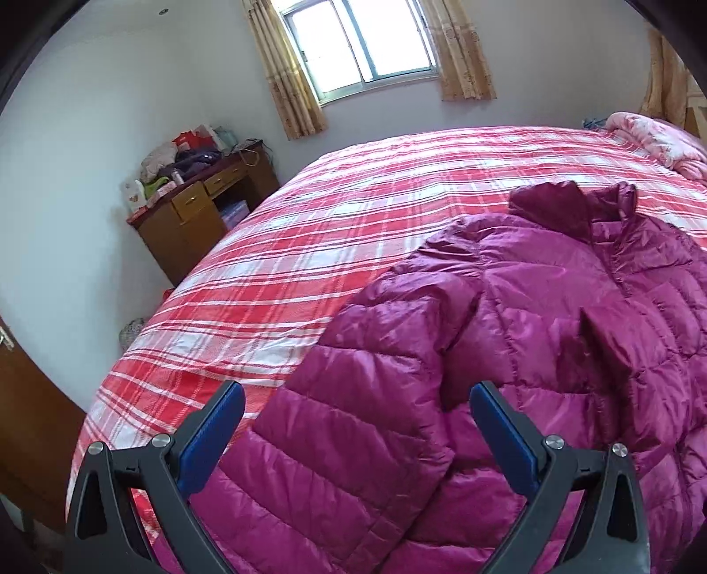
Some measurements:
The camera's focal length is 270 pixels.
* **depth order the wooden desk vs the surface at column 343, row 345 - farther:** wooden desk
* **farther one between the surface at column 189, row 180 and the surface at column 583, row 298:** surface at column 189, row 180
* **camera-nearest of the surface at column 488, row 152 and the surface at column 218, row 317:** surface at column 218, row 317
